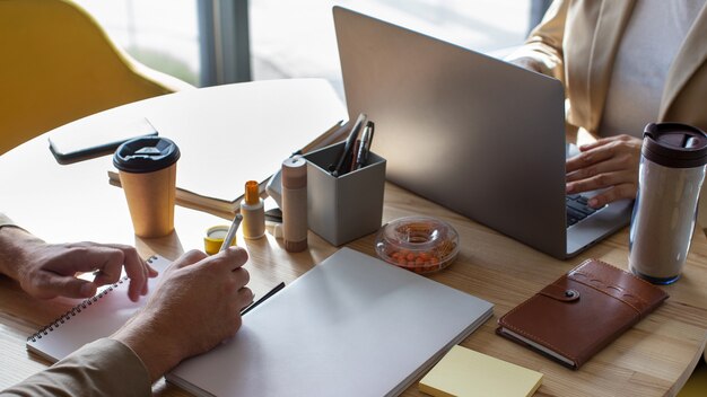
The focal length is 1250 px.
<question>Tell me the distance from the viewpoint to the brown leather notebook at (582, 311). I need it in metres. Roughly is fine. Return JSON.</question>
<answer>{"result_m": 1.43}</answer>
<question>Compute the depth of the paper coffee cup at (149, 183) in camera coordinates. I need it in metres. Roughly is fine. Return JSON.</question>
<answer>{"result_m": 1.56}</answer>
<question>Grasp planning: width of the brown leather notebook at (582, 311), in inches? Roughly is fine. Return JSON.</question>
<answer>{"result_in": 4}</answer>
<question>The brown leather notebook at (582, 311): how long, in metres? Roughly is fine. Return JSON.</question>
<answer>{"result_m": 0.18}</answer>
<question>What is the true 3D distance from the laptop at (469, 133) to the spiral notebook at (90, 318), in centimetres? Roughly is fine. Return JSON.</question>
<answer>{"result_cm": 52}</answer>
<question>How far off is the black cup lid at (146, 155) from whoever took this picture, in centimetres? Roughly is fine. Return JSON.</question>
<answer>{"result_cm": 157}</answer>
